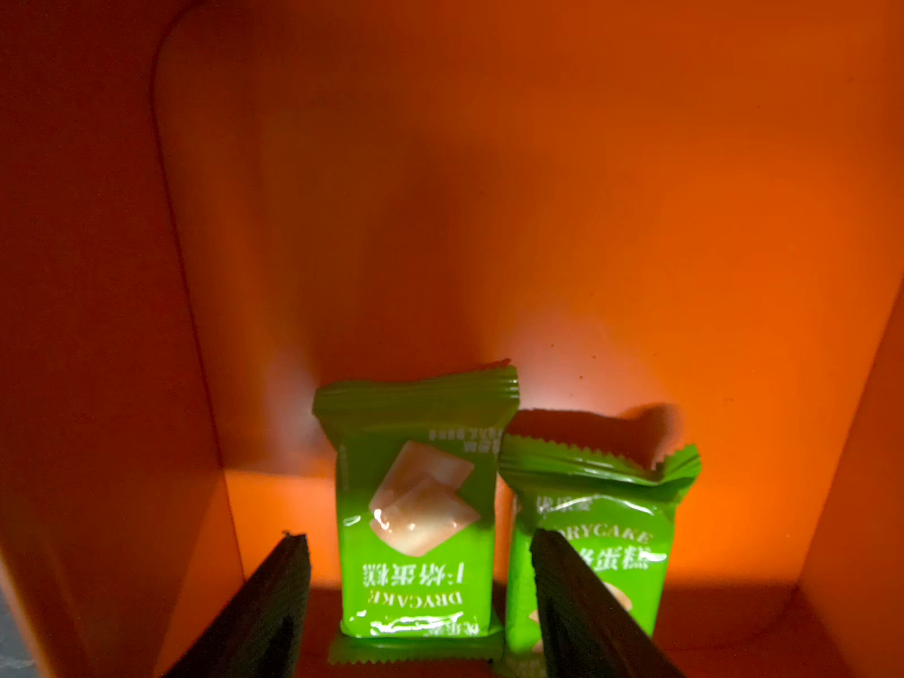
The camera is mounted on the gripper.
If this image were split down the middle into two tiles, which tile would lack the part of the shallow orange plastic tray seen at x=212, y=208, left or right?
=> right
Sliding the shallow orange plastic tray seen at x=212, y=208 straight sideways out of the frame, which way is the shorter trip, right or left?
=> left
